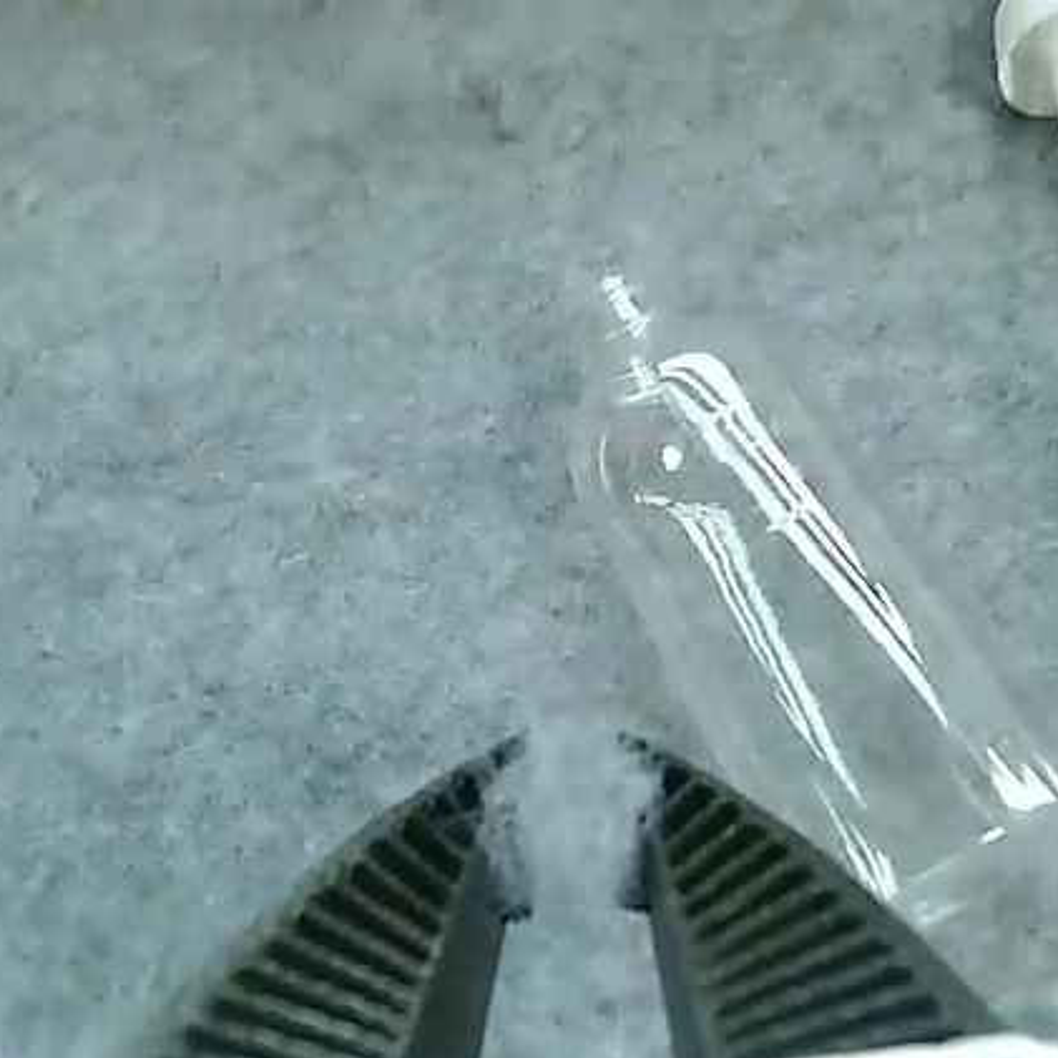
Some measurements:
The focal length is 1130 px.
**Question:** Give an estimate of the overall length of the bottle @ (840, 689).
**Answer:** At full length, the bottle @ (840, 689) measures close to 4.3 inches.

